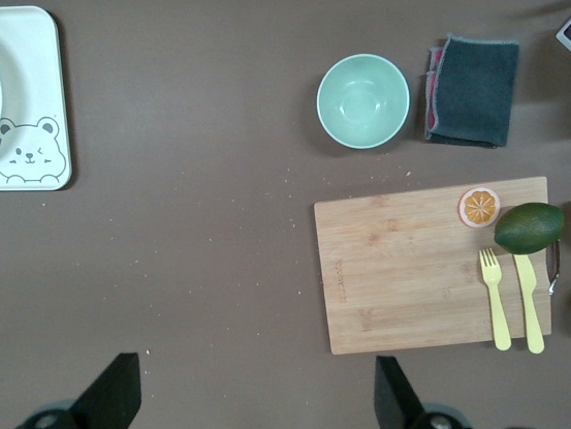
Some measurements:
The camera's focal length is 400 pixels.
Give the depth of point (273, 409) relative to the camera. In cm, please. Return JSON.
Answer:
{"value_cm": 65.3}
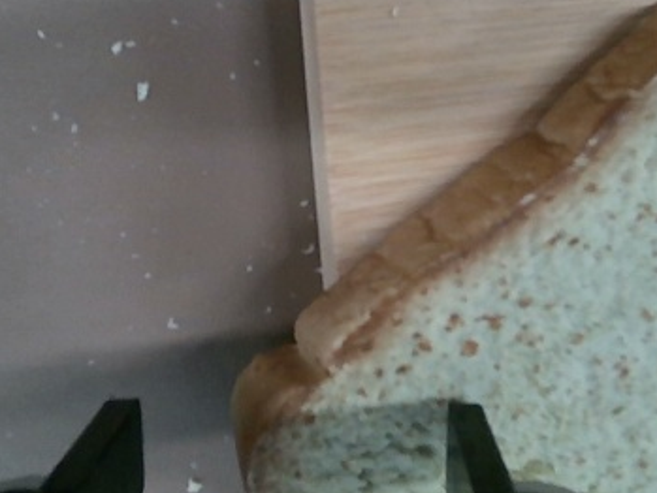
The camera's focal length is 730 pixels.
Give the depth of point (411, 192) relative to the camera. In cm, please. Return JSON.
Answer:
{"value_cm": 15.6}
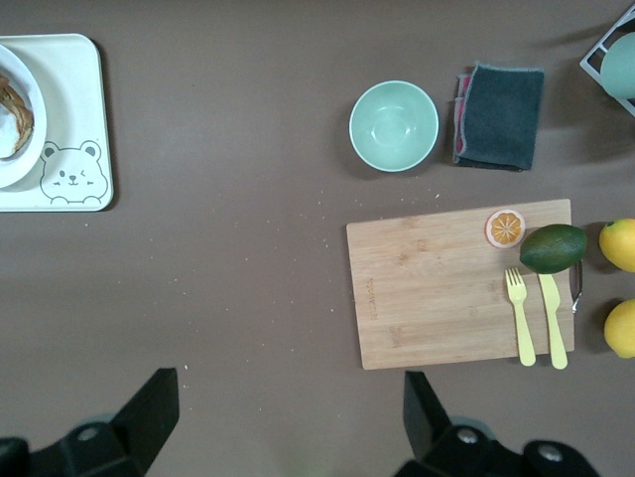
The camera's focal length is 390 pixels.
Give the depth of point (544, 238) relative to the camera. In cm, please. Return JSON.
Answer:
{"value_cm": 51.7}
